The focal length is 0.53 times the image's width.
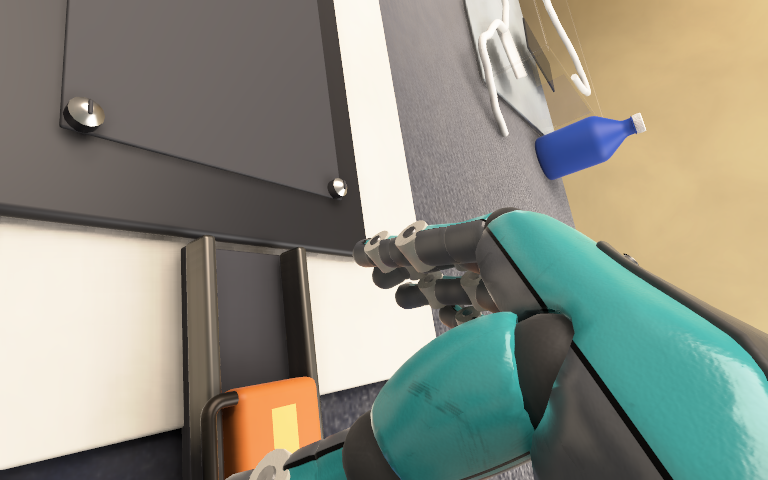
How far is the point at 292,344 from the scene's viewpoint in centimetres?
27.2

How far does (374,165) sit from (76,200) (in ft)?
0.895

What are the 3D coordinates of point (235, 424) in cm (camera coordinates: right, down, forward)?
(-7.4, 9.2, 20.8)

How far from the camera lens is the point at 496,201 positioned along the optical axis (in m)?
0.706

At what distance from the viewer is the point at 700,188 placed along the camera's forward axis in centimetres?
169.8

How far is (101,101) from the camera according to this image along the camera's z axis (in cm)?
22.4

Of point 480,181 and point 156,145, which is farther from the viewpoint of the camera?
point 480,181

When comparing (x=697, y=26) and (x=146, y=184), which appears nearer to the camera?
(x=146, y=184)

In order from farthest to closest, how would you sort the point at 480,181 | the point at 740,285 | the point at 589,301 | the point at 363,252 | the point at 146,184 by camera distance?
the point at 740,285 > the point at 480,181 > the point at 146,184 > the point at 363,252 > the point at 589,301

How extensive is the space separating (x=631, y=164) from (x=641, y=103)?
0.277 meters

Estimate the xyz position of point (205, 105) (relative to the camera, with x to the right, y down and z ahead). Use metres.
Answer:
(-0.117, -0.088, 0.275)

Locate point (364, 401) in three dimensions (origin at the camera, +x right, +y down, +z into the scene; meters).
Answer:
(-0.016, 0.133, 0.344)

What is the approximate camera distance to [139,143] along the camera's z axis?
23.4 centimetres

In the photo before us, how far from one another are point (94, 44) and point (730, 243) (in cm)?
204.9

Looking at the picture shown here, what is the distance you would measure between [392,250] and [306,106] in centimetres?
27.2

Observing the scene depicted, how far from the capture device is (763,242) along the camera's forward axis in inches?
61.42

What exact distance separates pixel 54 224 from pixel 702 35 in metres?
2.315

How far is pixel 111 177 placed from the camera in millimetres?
220

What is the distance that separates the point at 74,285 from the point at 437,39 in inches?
25.82

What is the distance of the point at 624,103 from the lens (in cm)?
191.0

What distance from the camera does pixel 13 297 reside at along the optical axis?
18.3cm

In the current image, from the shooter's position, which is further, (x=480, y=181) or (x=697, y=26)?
(x=697, y=26)

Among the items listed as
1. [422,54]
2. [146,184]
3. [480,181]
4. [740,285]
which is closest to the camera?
[146,184]
